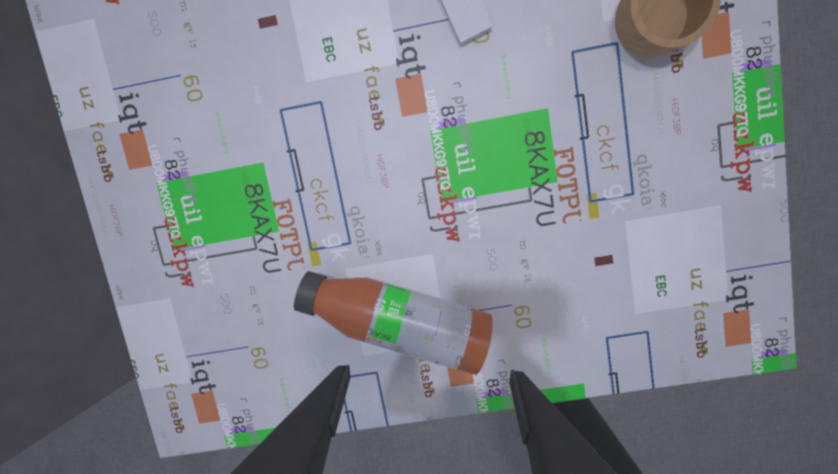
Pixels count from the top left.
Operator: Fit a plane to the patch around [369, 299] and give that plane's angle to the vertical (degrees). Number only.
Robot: 51
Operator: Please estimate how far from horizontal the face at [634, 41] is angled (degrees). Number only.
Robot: 87
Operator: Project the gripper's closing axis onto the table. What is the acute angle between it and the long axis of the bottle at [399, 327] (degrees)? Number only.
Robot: 15
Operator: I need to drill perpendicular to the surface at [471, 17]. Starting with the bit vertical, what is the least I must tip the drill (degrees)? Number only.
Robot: 0
